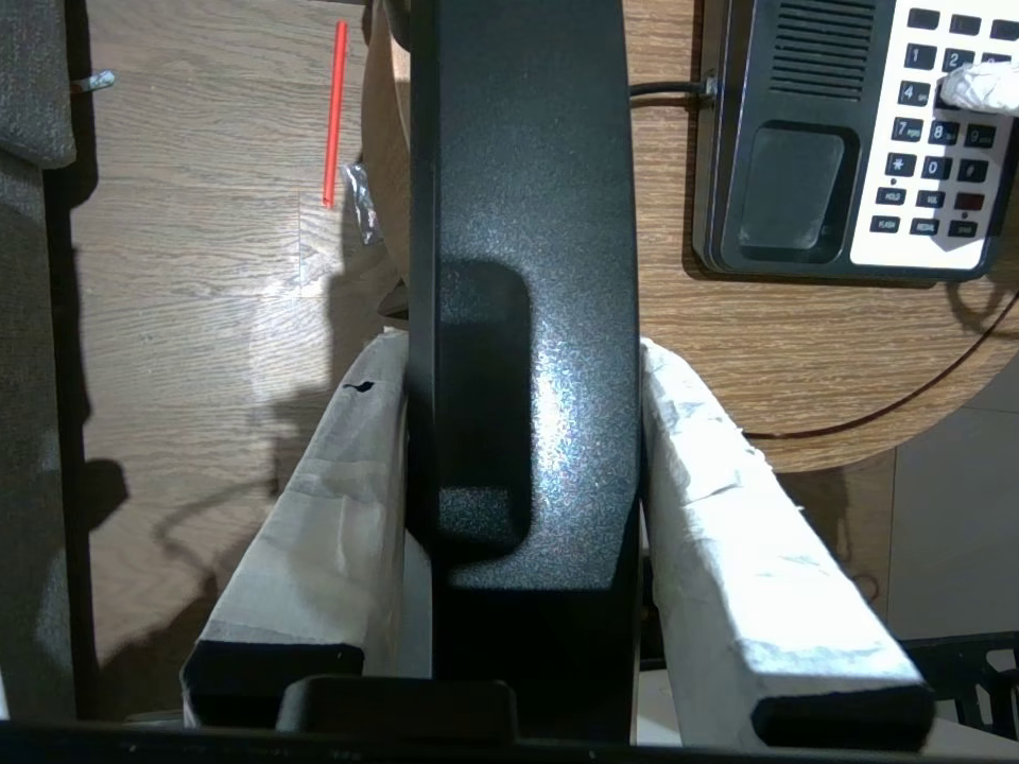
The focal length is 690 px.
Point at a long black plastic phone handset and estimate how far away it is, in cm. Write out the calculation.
Location: (518, 266)
Opposite edges: (407, 373), (637, 370)
Size in pixels = sqrt((637 - 407)^2 + (373 - 370)^2) = 230 px
Actual size: about 3.3 cm
Depth = focal length * actual size / size in pixels = 690 * 3.3 / 230 = 9.9 cm
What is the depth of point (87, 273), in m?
0.80
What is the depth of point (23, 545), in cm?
60.6
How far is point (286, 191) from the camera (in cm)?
84.8
